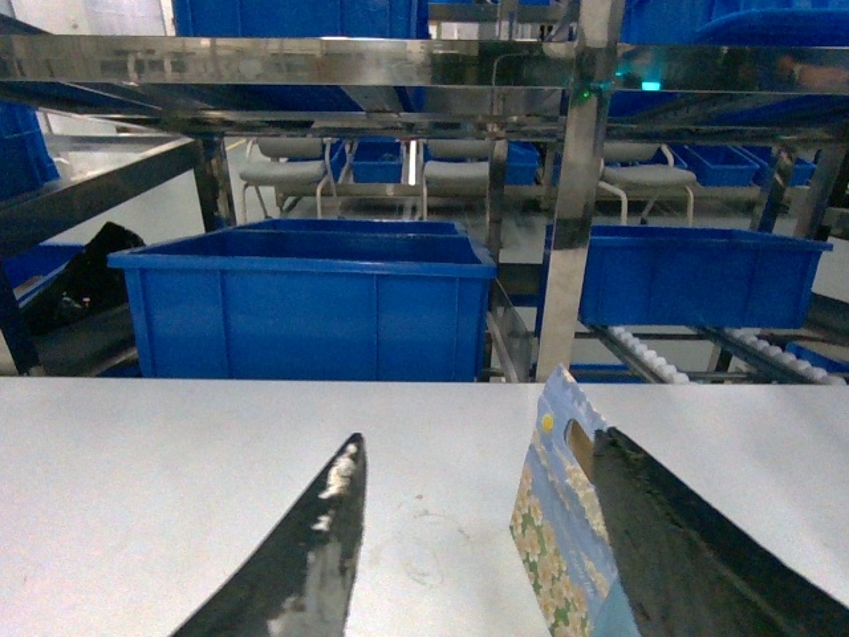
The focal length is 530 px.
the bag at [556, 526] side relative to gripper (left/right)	right
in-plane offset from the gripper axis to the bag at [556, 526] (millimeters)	right by 69, then down by 208
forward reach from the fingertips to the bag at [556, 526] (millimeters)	147
